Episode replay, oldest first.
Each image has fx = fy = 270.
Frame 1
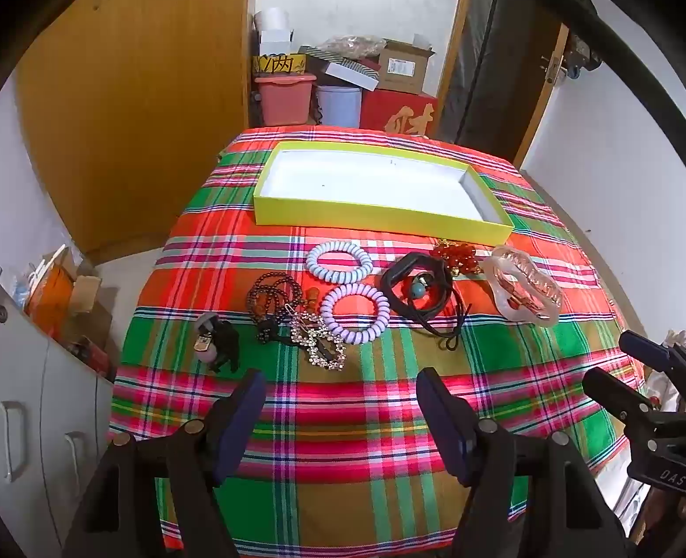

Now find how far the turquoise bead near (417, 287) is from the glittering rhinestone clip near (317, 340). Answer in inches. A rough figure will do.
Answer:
The distance separating the glittering rhinestone clip near (317, 340) and the turquoise bead near (417, 287) is roughly 4in.
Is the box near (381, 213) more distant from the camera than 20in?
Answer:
No.
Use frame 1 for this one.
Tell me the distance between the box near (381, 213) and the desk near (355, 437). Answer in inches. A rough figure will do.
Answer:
The estimated distance from the desk near (355, 437) to the box near (381, 213) is 7in.
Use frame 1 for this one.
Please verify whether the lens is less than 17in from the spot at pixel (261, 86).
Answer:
No.
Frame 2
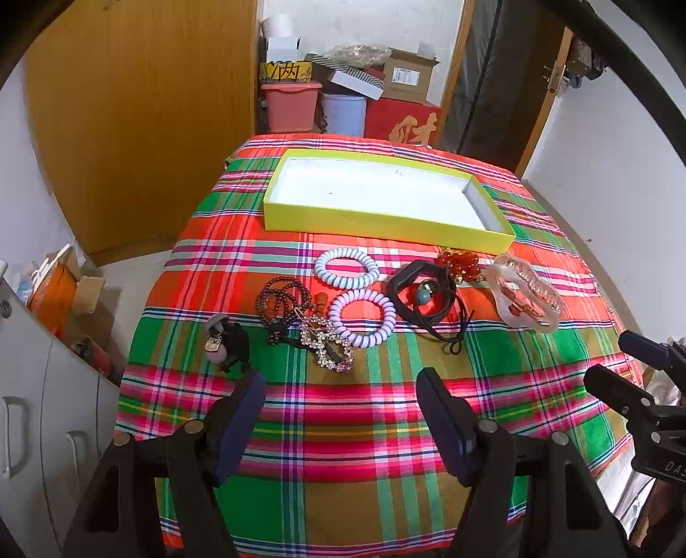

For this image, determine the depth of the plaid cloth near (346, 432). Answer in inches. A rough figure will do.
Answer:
The distance between the lens and the plaid cloth near (346, 432) is 6in.
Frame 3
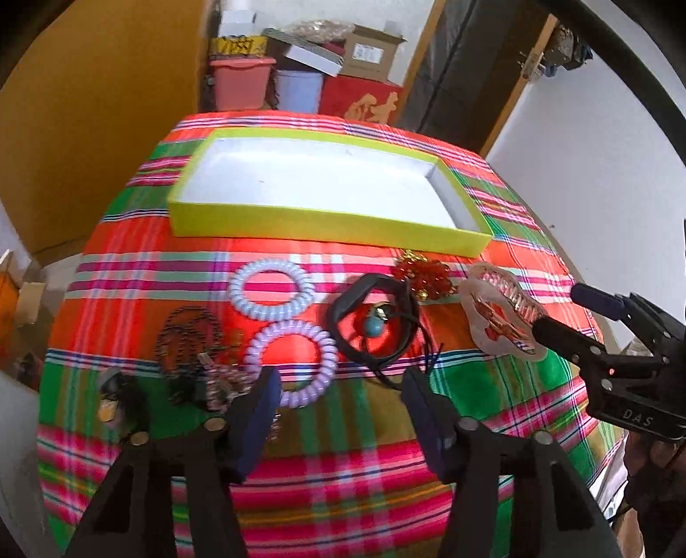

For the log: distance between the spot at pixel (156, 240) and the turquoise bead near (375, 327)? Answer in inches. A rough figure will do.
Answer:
The spot at pixel (156, 240) and the turquoise bead near (375, 327) sit about 7in from each other.
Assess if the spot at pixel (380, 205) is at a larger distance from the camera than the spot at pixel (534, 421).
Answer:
Yes.
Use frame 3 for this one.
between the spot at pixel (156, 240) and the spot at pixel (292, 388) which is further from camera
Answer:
From the camera's viewpoint, the farther of the spot at pixel (156, 240) and the spot at pixel (292, 388) is the spot at pixel (156, 240).
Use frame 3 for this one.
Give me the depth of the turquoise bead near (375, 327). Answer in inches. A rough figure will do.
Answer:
The estimated depth of the turquoise bead near (375, 327) from the camera is 6in.
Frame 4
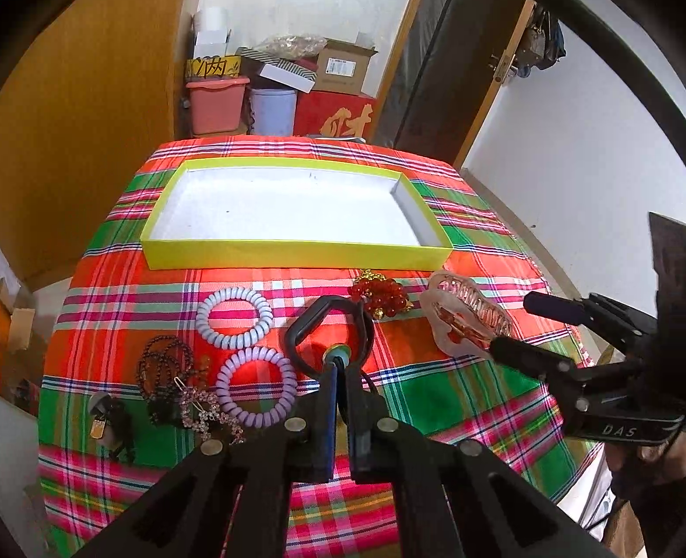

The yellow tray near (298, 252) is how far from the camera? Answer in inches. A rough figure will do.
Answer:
In camera coordinates, the yellow tray near (298, 252) has a depth of 8in.
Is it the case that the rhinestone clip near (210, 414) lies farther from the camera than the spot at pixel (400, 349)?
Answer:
No.
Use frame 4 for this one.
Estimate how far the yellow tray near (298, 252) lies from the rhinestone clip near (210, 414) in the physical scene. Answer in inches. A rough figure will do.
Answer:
The segment joining the rhinestone clip near (210, 414) and the yellow tray near (298, 252) has a length of 5in.
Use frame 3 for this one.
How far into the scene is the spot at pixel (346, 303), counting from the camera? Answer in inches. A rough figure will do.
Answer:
The spot at pixel (346, 303) has a depth from the camera of 6in.
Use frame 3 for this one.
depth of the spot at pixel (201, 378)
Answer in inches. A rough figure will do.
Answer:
The distance from the camera to the spot at pixel (201, 378) comes out to 5in.
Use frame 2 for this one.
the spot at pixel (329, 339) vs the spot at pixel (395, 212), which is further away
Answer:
In terms of distance to the camera, between the spot at pixel (329, 339) and the spot at pixel (395, 212) the larger belongs to the spot at pixel (395, 212).
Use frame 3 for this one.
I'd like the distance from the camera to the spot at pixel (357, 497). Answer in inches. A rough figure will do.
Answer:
The camera is separated from the spot at pixel (357, 497) by 4in.
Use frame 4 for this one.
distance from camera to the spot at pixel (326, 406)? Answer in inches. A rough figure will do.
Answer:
The distance from the camera to the spot at pixel (326, 406) is 3in.
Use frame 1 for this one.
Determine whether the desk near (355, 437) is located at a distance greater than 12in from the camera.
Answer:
No.
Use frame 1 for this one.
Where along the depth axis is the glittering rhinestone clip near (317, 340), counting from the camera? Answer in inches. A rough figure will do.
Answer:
The glittering rhinestone clip near (317, 340) lies at roughly 7in from the camera.
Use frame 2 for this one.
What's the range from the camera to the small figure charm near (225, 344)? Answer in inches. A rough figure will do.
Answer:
The distance between the lens and the small figure charm near (225, 344) is 7in.
